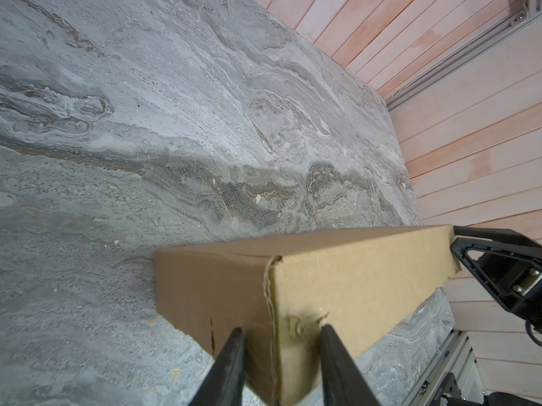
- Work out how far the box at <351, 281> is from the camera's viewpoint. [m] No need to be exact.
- 0.11 meters, roughly.
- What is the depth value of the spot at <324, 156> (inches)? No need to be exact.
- I'd estimate 17 inches.
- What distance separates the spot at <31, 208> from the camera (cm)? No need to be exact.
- Somewhere near 17 centimeters.
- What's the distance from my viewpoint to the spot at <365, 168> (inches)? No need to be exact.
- Somewhere near 21 inches.
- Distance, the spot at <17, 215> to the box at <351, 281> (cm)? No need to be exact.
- Estimated: 23 centimeters.
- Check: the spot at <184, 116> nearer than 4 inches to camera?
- no
